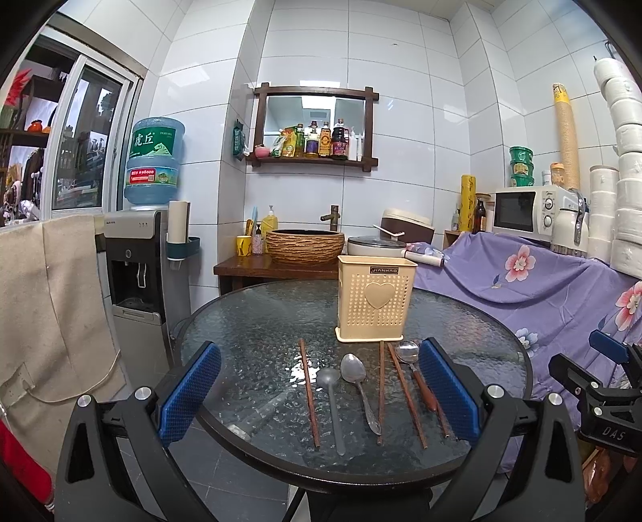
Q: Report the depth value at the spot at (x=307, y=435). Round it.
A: 9in
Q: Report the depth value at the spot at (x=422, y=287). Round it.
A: 39in
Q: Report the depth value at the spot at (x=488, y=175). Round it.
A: 47in
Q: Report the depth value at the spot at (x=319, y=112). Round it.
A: 52in
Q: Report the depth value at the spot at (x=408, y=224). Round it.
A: 48in
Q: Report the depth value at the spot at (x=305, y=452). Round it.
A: 8in
